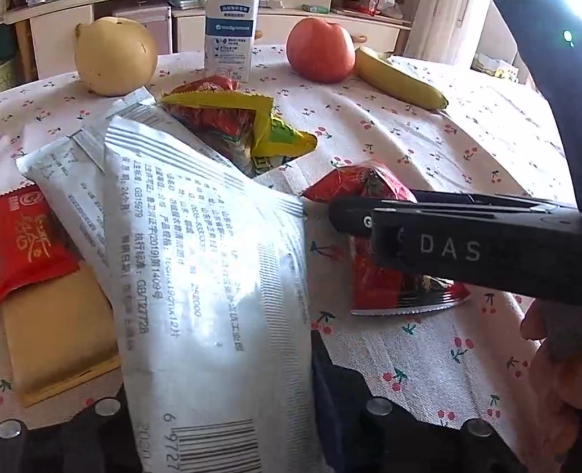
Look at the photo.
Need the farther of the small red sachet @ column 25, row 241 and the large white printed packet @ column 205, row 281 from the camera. small red sachet
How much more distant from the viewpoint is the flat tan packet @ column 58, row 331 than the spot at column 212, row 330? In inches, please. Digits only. 1.4
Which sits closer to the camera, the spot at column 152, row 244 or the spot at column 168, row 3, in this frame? spot at column 152, row 244
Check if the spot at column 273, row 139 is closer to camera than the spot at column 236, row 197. no
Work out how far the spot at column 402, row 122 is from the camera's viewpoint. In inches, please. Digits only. 12.6
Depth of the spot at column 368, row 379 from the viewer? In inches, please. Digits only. 5.7
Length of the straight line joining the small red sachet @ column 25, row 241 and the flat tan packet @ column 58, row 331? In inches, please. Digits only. 2.1
